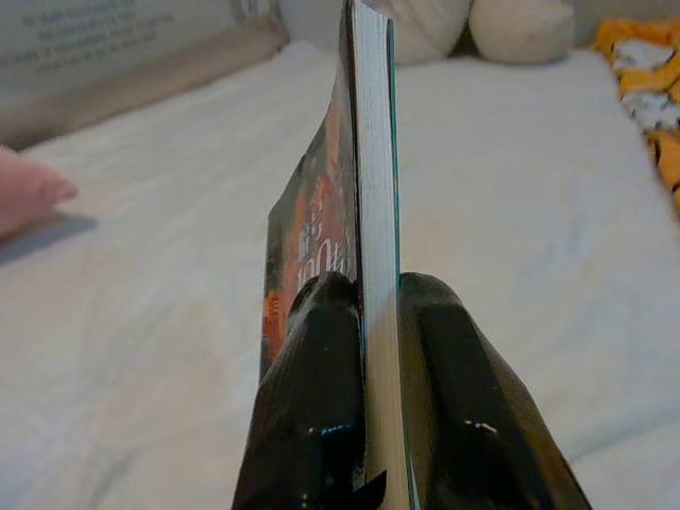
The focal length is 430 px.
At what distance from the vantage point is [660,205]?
15.85 inches

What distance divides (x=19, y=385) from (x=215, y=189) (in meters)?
0.274

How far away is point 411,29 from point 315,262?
0.880 metres

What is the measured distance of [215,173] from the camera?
531mm

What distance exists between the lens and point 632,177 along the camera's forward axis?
44.9cm

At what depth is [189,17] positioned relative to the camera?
898 mm

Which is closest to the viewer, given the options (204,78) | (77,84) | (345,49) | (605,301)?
(345,49)

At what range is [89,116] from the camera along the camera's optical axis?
0.767 m

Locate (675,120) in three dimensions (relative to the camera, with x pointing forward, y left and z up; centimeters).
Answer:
(54.5, -42.7, 16.9)

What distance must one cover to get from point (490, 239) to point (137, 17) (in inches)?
31.08

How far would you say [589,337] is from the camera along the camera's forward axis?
11.15 inches

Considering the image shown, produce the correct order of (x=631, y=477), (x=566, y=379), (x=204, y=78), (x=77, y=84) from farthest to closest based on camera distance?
1. (x=204, y=78)
2. (x=77, y=84)
3. (x=566, y=379)
4. (x=631, y=477)

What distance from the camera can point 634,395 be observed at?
24.6cm

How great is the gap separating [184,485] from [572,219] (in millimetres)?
374

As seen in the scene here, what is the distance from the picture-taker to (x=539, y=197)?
43.5cm

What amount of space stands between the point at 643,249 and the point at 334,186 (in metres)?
0.326

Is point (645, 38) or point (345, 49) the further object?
point (645, 38)

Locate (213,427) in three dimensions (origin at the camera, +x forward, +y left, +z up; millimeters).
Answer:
(247, 71, -99)

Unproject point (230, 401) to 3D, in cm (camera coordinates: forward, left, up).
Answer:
(26.1, 6.5, -8.9)

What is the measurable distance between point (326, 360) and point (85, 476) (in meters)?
0.232

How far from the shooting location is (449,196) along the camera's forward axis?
1.474 ft
